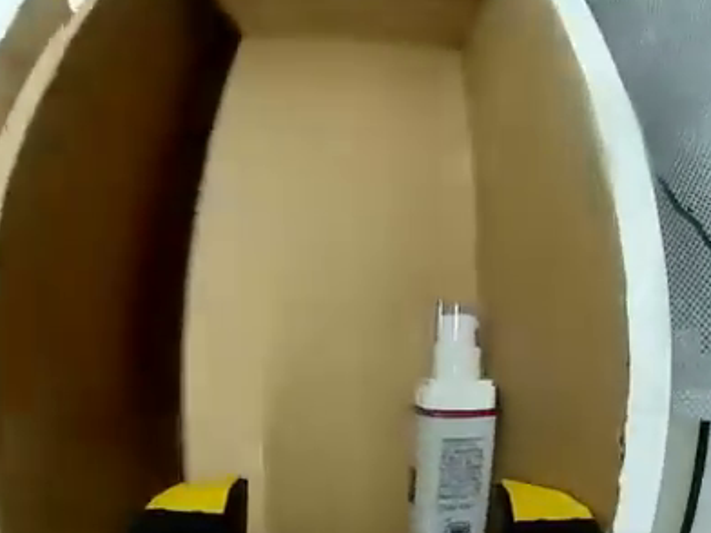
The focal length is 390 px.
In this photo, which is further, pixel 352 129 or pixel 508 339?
pixel 352 129

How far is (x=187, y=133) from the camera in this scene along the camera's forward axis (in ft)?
0.54

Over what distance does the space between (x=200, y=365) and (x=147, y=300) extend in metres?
0.04

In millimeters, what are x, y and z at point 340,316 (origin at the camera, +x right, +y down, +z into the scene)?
(-6, 20, 153)

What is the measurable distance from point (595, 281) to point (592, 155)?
0.03 metres

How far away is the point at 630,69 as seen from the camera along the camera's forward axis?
0.22 m

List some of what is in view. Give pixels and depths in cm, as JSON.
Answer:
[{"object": "open shoe box", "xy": [318, 271], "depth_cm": 15.7}, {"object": "small white bottle", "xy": [454, 470], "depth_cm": 11.5}]

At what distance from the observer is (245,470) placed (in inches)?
5.36

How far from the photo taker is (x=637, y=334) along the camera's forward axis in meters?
0.17

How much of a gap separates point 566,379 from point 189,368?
139 mm

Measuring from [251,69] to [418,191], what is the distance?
11.1 centimetres

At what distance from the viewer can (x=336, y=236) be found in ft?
0.53

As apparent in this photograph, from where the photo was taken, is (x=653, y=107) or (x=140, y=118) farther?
(x=653, y=107)

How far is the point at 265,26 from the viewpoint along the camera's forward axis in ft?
0.58

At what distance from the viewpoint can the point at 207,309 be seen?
5.91 inches

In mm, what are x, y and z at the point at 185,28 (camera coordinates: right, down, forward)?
(-83, -119, 148)

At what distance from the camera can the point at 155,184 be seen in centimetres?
14.5
